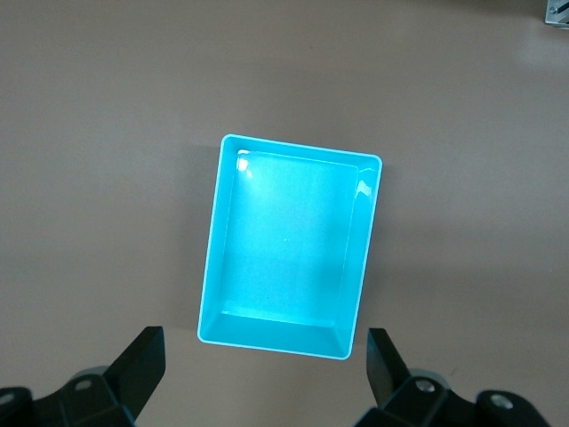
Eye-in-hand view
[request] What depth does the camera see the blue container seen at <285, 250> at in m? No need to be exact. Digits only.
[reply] 0.63
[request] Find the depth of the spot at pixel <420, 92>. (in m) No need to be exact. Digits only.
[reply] 0.61
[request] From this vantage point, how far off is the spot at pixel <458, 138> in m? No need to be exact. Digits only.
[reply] 0.62
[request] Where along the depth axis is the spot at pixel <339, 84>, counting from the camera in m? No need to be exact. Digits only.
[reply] 0.61
